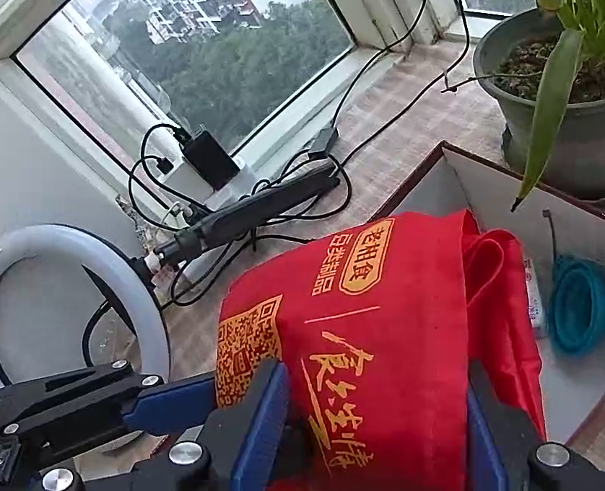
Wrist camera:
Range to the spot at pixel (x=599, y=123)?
23.9 cm
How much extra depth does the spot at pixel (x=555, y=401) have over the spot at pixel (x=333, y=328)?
12.7 cm
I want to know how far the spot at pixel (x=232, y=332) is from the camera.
15.0 cm
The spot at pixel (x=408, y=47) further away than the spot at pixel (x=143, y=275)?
yes
